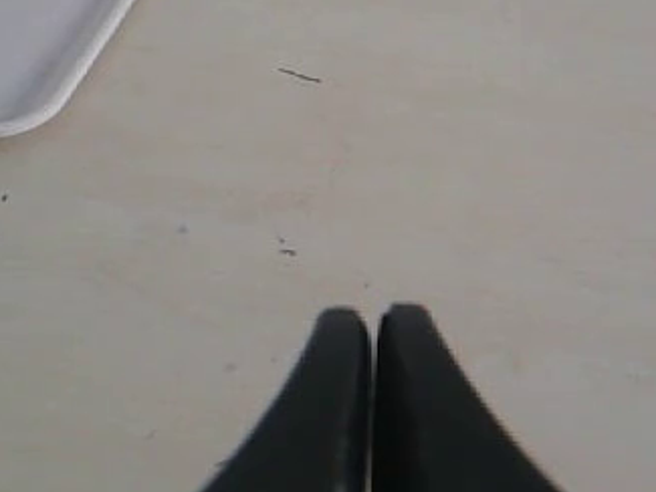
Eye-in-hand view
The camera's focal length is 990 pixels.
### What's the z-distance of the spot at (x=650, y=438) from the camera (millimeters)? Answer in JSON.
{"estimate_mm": 316}

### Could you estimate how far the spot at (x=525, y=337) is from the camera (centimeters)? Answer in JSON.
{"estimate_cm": 34.7}

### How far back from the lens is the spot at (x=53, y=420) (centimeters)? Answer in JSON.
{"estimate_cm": 32.7}

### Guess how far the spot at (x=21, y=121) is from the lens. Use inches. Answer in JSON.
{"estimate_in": 17.1}

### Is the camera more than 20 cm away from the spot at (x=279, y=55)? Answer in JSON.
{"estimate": true}

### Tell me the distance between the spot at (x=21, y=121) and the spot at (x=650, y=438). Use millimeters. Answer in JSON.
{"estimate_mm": 284}

